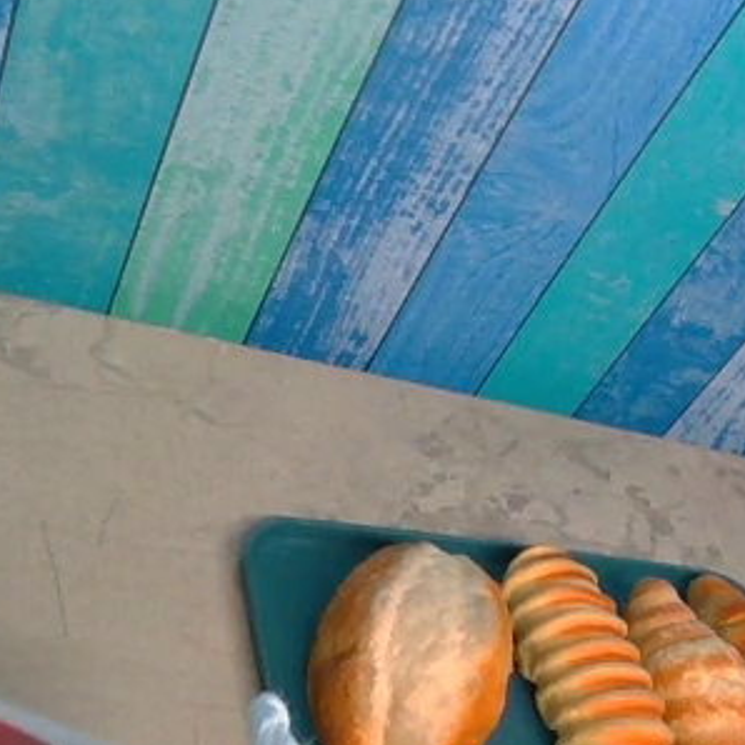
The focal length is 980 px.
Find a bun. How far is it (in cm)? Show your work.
Pixel: (408, 668)
Endpoints: (321, 621), (494, 726)
Size in pixels = sqrt((494 - 321)^2 + (726 - 621)^2) = 202 px
Real size: about 9.2 cm
Distance from the camera = focal length * real size / size in pixels = 980 * 9.2 / 202 = 44.6 cm
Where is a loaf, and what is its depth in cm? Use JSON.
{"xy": [698, 673], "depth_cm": 52.4}
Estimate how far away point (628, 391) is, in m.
0.771
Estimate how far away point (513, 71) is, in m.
0.559
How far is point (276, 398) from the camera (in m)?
0.616
